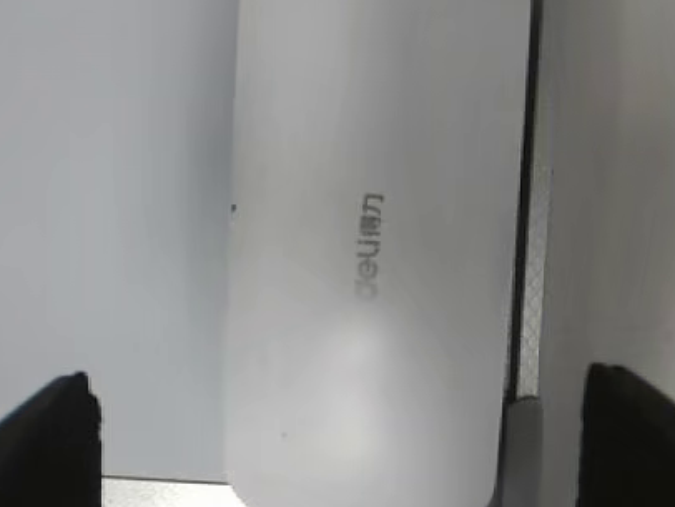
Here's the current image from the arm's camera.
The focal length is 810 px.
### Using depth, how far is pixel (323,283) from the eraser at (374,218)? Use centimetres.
1.8 centimetres.

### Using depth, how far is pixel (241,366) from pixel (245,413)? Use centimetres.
1.0 centimetres.

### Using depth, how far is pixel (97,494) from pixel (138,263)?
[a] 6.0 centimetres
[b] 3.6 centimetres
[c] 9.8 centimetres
c

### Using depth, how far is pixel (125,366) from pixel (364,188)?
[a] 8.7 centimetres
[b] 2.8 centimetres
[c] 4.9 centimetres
a

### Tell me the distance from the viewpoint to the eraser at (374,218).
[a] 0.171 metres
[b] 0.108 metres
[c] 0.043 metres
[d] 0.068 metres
a

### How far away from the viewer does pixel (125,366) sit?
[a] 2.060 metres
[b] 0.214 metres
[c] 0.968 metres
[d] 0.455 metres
b

